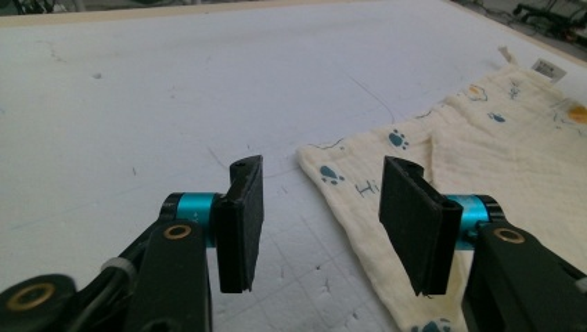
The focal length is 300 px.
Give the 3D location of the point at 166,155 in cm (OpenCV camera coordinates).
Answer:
(-7.4, -0.6, 17.4)

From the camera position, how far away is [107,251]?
0.430 feet

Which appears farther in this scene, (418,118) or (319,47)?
(319,47)

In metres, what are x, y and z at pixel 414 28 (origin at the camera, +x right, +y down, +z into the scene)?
(0.153, -0.175, 0.380)

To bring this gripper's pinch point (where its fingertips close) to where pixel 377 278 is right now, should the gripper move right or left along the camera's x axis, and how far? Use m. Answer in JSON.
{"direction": "right", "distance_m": 0.030}

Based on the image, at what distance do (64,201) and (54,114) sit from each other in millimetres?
72

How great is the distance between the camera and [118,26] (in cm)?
27.0

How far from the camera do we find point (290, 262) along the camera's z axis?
140mm

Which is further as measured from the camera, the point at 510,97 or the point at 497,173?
the point at 510,97

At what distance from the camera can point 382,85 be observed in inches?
10.54

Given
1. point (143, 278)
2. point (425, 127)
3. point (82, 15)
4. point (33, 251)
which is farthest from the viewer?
point (82, 15)

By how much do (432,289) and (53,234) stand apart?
0.153 meters

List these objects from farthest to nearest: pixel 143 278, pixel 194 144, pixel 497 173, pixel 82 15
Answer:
1. pixel 82 15
2. pixel 497 173
3. pixel 194 144
4. pixel 143 278

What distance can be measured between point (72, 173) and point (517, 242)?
0.616ft

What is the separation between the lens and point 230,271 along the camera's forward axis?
0.246ft

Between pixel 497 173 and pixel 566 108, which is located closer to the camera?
pixel 497 173

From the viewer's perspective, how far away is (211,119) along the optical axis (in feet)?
0.661

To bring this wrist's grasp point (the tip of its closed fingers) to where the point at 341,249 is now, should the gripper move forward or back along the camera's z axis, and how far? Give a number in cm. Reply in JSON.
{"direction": "forward", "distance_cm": 3.5}

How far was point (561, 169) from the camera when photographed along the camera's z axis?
0.221 m

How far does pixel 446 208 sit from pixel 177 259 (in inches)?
2.35

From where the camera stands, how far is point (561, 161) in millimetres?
229

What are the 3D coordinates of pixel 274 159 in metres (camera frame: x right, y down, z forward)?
(-0.012, -0.004, 0.184)

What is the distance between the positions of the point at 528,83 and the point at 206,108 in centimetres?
33.2

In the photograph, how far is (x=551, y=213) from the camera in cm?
18.8

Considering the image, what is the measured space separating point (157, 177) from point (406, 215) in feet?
0.428

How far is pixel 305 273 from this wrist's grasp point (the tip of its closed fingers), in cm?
4.8

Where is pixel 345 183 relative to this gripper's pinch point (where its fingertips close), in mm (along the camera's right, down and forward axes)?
(21, 3, 66)
